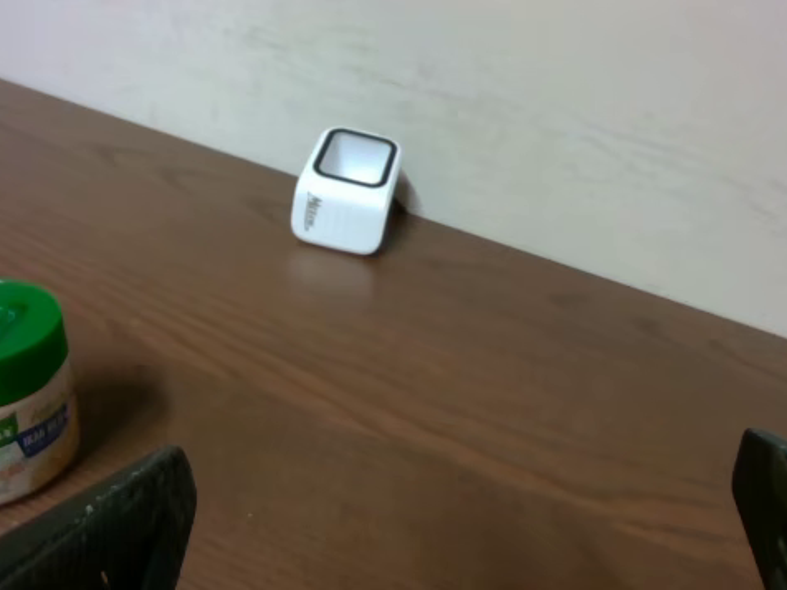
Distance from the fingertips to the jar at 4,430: 22.0 centimetres.
